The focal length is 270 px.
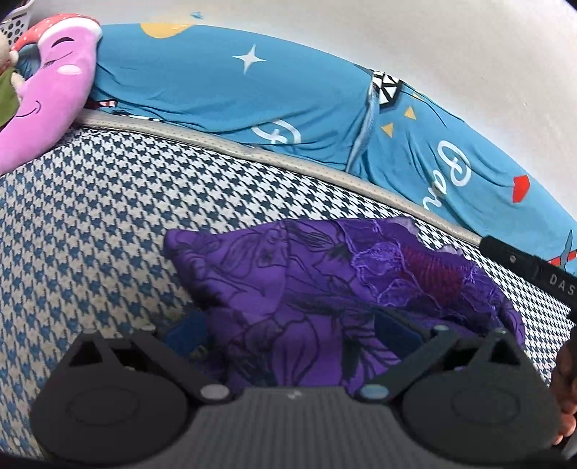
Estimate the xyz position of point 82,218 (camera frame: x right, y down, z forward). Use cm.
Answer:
(-23.6, -2.2, 24.4)

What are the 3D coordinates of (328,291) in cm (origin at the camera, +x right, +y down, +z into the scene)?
(3.5, 4.8, 22.7)

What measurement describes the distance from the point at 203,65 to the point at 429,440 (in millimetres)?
462

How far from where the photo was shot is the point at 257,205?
0.32 metres

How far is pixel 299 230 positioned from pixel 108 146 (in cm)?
30.9

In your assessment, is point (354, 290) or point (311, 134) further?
point (311, 134)

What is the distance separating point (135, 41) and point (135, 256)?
382mm

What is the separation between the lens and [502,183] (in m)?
0.38

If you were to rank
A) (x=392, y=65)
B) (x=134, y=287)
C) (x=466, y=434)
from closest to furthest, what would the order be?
(x=466, y=434) → (x=134, y=287) → (x=392, y=65)

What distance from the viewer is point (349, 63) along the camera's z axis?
13.77 inches

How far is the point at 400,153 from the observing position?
15.08 inches

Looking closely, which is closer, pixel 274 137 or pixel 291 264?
pixel 291 264

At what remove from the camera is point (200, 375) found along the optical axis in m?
0.07

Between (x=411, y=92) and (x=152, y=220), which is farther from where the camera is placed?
(x=411, y=92)

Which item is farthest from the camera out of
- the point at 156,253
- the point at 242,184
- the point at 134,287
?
the point at 242,184

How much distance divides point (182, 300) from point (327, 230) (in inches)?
6.28

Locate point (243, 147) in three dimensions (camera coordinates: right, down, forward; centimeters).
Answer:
(-6.7, -13.1, 39.2)

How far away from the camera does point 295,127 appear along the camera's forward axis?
383 millimetres

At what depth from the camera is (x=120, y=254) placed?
0.23m

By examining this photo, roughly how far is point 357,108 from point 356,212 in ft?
0.51

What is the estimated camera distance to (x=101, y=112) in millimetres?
359

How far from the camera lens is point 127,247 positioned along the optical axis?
0.794 feet

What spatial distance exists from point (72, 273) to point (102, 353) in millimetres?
206
